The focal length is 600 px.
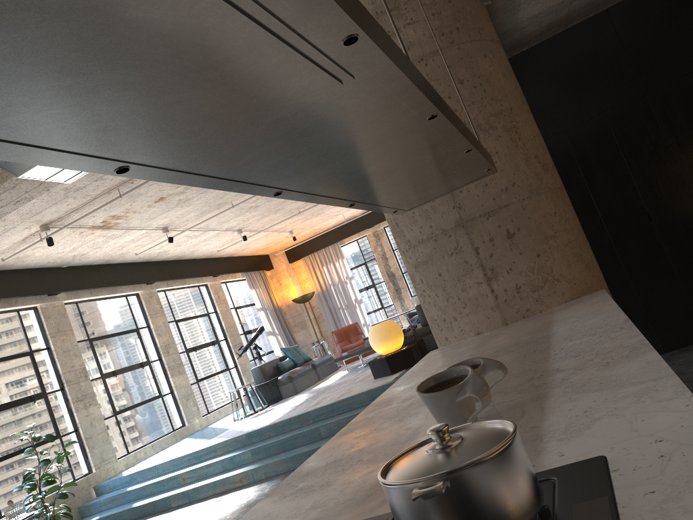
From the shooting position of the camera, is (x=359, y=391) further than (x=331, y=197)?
Yes

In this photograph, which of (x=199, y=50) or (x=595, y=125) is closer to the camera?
(x=199, y=50)

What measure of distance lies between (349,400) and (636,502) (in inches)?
254

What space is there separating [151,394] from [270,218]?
150 inches

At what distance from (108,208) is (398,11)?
5.20 m

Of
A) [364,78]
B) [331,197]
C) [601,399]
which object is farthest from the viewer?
[331,197]

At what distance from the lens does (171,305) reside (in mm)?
11640

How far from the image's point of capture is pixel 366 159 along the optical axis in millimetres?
1747

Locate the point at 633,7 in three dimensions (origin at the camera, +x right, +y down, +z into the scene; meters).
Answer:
(2.52, -2.22, 5.27)

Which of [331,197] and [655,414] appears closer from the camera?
[655,414]

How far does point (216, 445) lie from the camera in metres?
7.67

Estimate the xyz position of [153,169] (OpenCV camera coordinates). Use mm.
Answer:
(-377, -177, 1175)

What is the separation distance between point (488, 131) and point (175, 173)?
2.42m

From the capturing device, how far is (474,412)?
1.35m

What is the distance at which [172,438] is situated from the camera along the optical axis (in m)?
10.2

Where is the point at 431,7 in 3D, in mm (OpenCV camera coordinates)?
(479, -1424, 3382)

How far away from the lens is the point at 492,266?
10.7 ft

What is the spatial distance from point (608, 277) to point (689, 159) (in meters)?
1.21

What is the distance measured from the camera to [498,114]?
3.35m

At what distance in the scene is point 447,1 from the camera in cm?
342

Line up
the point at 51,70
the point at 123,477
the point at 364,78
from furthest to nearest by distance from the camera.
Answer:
the point at 123,477 → the point at 364,78 → the point at 51,70

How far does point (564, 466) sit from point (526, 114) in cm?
292

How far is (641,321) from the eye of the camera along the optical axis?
17.5ft
